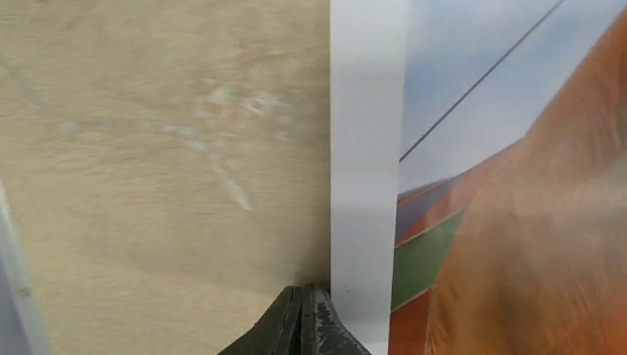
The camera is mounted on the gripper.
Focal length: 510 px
Seen from the camera, the spot at (504,62) lies at a depth of 108 mm.
From the viewpoint of this photo, the spot at (613,114) is 106 mm away.
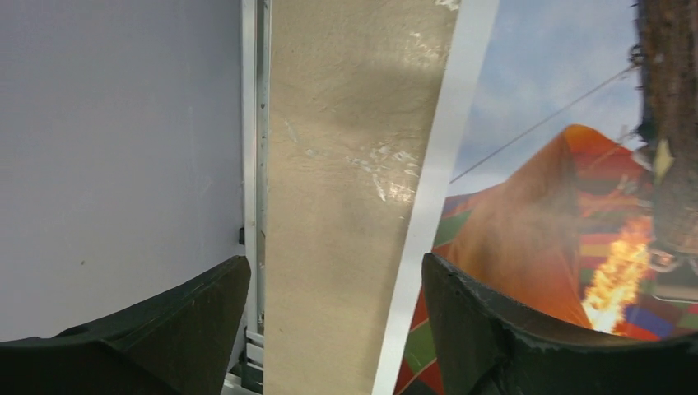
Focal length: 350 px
Seen from the camera, the spot at (273,248) lies at a depth of 262 mm.
From the viewpoint of this photo, the spot at (637,219) is 173 mm away.
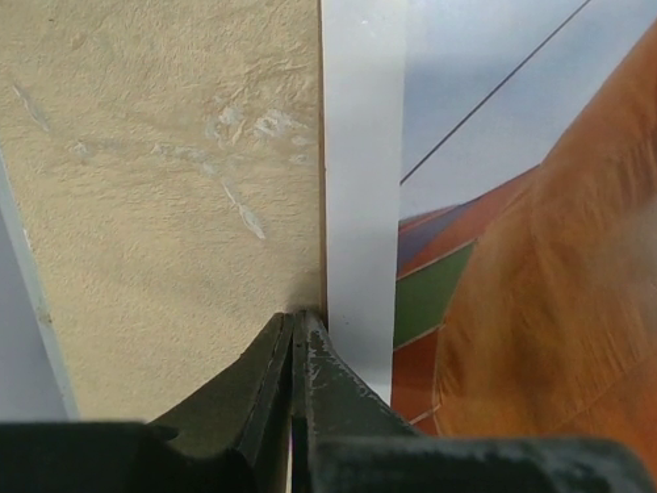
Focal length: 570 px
Seen from the camera, the spot at (93,105) lies at a depth of 140 mm.
From the viewpoint of this photo, the spot at (68,446) is 33 mm away.
